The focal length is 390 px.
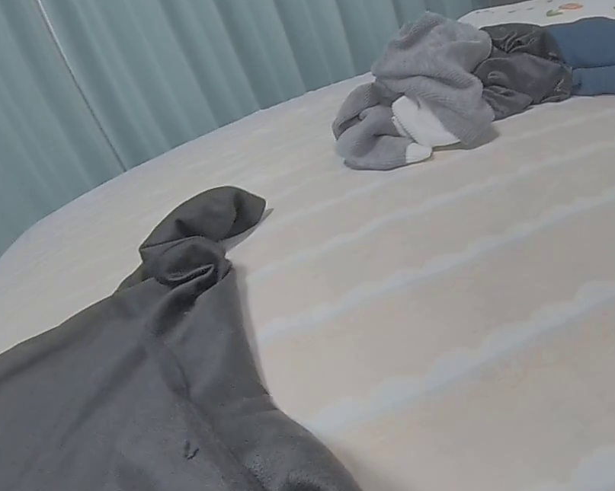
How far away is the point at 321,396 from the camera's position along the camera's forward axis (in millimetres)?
175

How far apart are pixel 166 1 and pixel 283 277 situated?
1.499 m

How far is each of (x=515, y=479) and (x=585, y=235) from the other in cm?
16.3

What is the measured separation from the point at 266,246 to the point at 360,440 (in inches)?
8.30

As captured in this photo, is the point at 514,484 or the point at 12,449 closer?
the point at 514,484

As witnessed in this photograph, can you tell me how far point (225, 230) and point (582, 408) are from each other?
1.002 feet

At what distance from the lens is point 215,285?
28.6 cm

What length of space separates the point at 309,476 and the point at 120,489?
0.344ft

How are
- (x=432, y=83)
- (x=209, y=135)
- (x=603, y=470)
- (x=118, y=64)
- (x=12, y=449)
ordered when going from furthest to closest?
(x=118, y=64) > (x=209, y=135) > (x=432, y=83) > (x=12, y=449) > (x=603, y=470)

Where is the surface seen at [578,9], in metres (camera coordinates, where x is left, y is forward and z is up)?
(-0.505, 0.636, 0.502)

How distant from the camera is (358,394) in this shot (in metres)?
0.168

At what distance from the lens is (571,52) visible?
42.7cm

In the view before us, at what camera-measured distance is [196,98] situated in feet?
4.984

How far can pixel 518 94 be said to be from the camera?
43.7 cm

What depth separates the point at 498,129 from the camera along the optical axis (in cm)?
40.0

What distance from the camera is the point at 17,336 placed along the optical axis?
1.347ft

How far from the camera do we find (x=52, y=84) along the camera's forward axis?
4.676ft

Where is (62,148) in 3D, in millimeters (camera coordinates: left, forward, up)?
(1008, 1539, 432)

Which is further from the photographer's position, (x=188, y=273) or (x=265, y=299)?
(x=188, y=273)

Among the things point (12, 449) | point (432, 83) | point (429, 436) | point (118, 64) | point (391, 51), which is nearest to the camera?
point (429, 436)

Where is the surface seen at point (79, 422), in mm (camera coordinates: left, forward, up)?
(144, 212, -100)

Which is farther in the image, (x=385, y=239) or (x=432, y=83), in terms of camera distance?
(x=432, y=83)

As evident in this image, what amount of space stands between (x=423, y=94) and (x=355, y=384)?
0.331 m
